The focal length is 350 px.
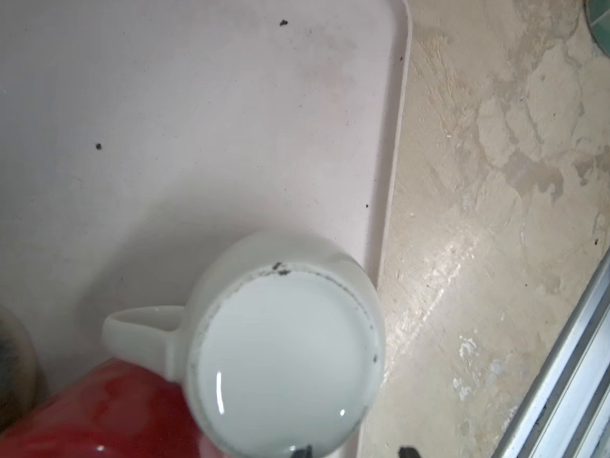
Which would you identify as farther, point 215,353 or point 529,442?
point 529,442

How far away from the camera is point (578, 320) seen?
0.22m

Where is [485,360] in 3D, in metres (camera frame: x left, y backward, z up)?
(-0.116, -0.212, -0.079)

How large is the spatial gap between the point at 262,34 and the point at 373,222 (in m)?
0.12

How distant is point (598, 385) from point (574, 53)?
22.4 centimetres

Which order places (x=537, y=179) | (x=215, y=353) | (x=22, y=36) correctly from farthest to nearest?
(x=537, y=179)
(x=22, y=36)
(x=215, y=353)

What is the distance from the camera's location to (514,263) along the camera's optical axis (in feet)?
0.71

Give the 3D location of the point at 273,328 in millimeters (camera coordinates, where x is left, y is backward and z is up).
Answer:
(8, -102, -26)

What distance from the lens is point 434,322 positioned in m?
0.21

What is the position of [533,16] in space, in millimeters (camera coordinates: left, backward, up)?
(-164, -232, 142)

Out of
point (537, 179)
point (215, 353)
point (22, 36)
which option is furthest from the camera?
point (537, 179)

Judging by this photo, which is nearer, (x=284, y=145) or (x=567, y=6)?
(x=284, y=145)

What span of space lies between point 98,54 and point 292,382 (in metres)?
0.19

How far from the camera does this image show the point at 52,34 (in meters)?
0.20

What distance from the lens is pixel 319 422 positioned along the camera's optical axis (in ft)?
0.34

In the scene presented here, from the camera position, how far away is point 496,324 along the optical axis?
0.21m

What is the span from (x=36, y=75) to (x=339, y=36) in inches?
6.27

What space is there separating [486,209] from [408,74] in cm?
9.6

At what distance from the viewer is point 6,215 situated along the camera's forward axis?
0.19 metres

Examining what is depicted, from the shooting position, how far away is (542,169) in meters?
0.22

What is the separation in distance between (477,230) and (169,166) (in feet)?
0.61

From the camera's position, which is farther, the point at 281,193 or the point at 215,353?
the point at 281,193

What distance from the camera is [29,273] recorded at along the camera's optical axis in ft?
0.63
